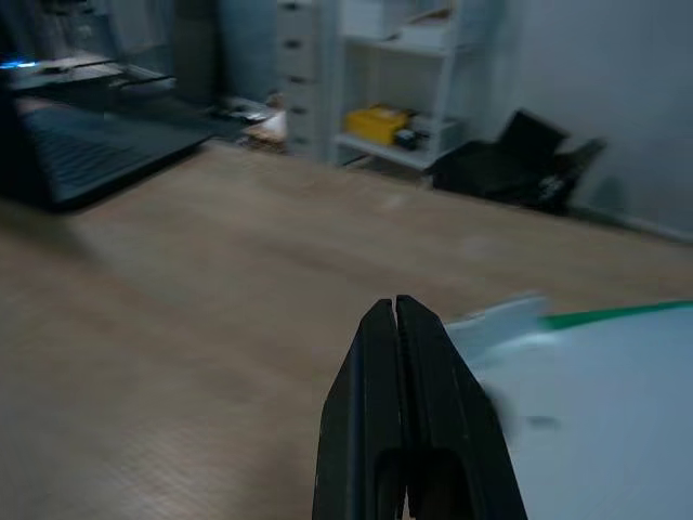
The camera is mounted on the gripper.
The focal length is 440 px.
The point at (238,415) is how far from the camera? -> 227 millimeters.
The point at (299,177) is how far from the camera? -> 462 millimeters.
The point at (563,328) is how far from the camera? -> 236 millimeters.
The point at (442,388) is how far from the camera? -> 73 millimeters.
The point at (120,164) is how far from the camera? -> 445 millimeters.
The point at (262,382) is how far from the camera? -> 243 millimeters.
